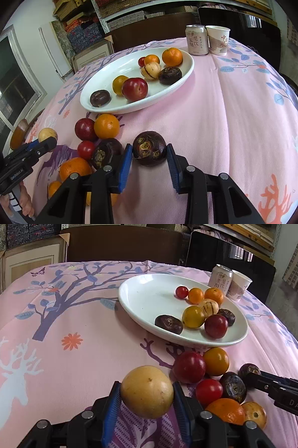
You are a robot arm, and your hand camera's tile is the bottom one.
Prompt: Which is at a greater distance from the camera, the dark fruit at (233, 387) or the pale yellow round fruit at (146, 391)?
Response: the dark fruit

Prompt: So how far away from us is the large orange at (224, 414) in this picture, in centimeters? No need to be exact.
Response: 12 centimetres

